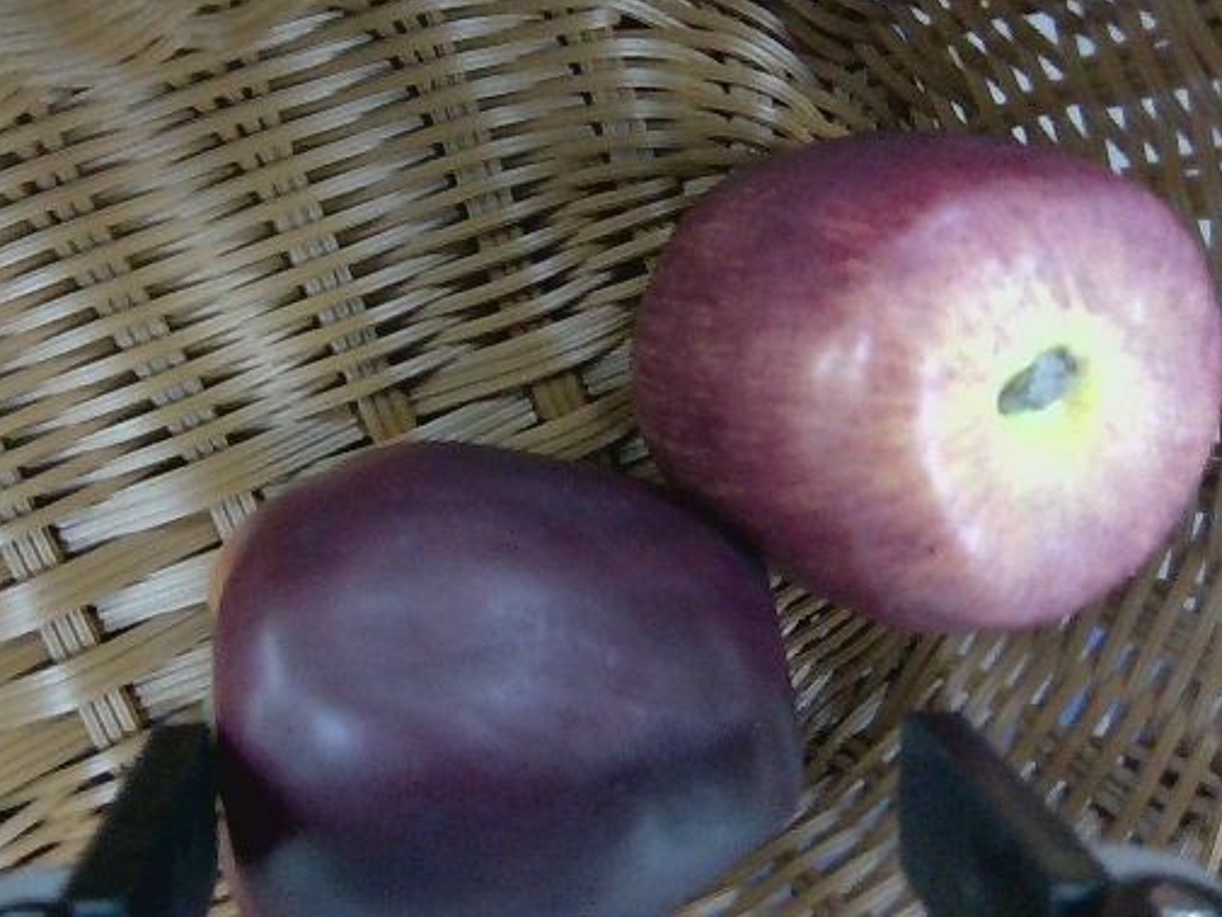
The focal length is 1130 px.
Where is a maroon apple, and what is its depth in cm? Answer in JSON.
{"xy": [502, 685], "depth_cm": 14.3}
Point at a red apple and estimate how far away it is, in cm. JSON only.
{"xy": [932, 361], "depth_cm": 15.3}
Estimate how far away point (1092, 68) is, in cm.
18.9
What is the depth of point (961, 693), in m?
0.23
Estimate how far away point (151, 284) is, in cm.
19.5
